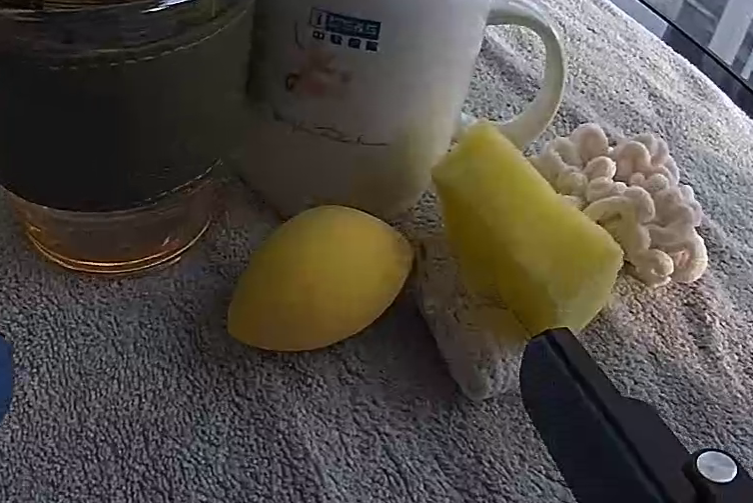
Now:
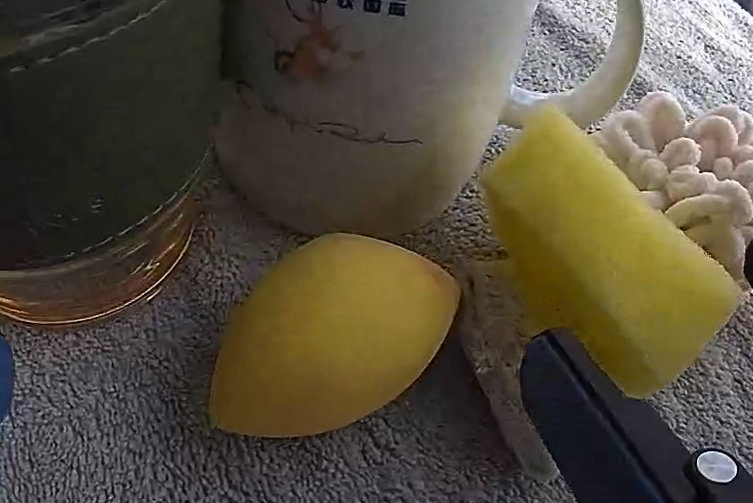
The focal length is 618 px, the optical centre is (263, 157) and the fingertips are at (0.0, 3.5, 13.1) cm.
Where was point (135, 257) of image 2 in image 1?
[174, 220]
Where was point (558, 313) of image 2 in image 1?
[489, 274]
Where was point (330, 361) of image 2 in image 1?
[316, 298]
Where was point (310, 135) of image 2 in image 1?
[306, 136]
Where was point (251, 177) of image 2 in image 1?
[258, 172]
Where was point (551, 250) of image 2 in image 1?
[484, 227]
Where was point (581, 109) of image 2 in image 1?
[517, 131]
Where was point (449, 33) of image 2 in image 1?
[410, 66]
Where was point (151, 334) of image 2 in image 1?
[178, 284]
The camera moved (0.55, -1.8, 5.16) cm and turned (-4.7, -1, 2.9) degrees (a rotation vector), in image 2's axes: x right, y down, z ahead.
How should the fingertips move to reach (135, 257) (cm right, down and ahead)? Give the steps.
Match in image 1: (174, 220)
Lens distortion: small
Corrected for the turn = (174, 220) rotated by (4.7, 1, -2.9) degrees = (187, 173)
Shift in y = 173 - 257 = -84 px
Pixels from centre = 173 - 157 = 16 px
Depth = (focal length * move down - pixels from centre * move ahead) / shift = (618 * (-1.8) - 16 * 5.16) / (-84) = (-1112.4 - 82.56) / (-84) = -1194.96 / (-84) = 14.2 cm
Right of the camera = (x - centre x) * depth / focal length = (135 - 263) * 14.2 / 618 = -2.9 cm
Down from the camera = (y - centre y) * depth / focal length = (257 - 157) * 14.2 / 618 = 2.3 cm
Offset = (right, down, depth) - fingertips = (-2.9, 2.3, 14.2) - (0.0, 3.5, 13.1) = (-2.9, -1.2, 1.1) cm
Is that point where the fingertips would close? maybe
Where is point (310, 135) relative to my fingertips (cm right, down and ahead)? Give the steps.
Match in image 1: (306, 136)
Lens distortion: small
Corrected for the turn = (306, 136) rotated by (4.7, 1, -2.9) degrees = (315, 82)
Shift in y = 82 - 135 = -53 px
Pixels from centre = 82 - 157 = -75 px
Depth = (focal length * move down - pixels from centre * move ahead) / shift = (618 * (-1.8) - (-75) * 5.16) / (-53) = (-1112.4 - (-387)) / (-53) = -725.4 / (-53) = 13.7 cm
Right of the camera = (x - centre x) * depth / focal length = (310 - 263) * 13.7 / 618 = 1.0 cm
Down from the camera = (y - centre y) * depth / focal length = (135 - 157) * 13.7 / 618 = -0.5 cm
Offset = (right, down, depth) - fingertips = (1.0, -0.5, 13.7) - (0.0, 3.5, 13.1) = (1.0, -4.0, 0.6) cm
Is that point where the fingertips would close? no
